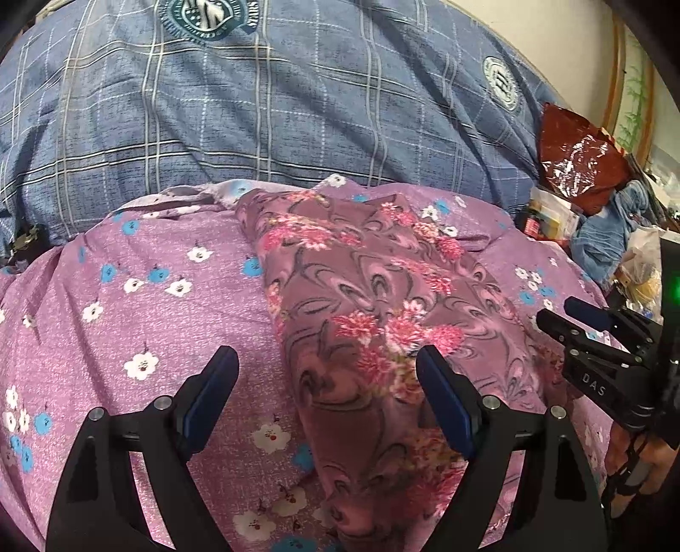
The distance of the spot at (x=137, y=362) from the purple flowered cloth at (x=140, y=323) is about 0.032 meters.
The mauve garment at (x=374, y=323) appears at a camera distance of 0.132 meters.
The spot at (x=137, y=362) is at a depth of 0.137 meters.
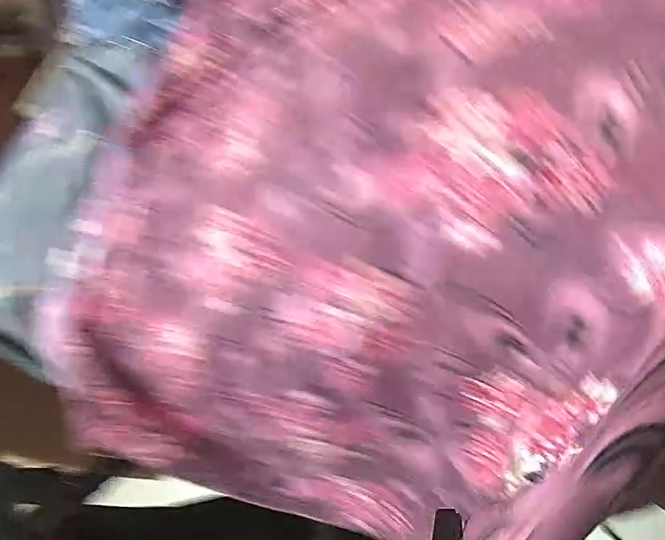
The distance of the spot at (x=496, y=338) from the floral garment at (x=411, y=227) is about 0.051 meters.
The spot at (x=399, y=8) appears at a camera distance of 0.220 meters.
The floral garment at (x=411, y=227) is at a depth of 0.181 meters.
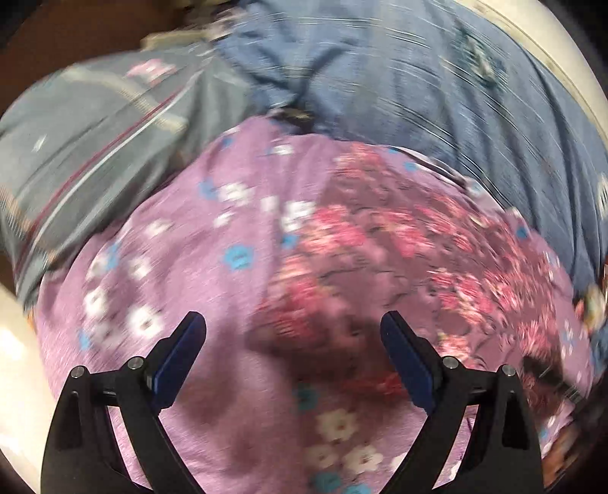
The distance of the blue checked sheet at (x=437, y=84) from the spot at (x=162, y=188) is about 0.450 meters.
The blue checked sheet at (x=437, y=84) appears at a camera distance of 0.270 meters.
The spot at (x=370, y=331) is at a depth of 0.135 meters.
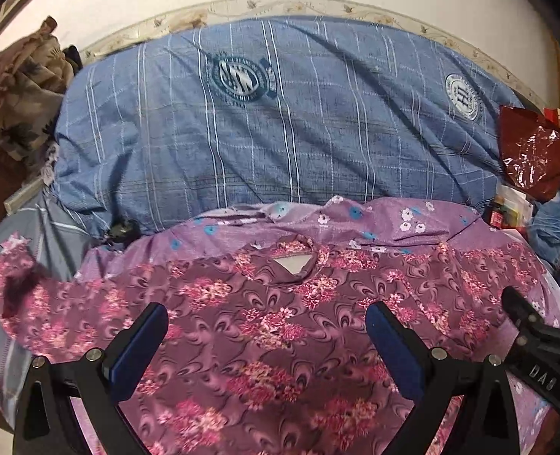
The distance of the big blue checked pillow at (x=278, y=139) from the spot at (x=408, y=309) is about 0.346 meters.
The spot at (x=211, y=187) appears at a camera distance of 0.419 meters.
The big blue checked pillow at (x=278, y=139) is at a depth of 0.403 meters.
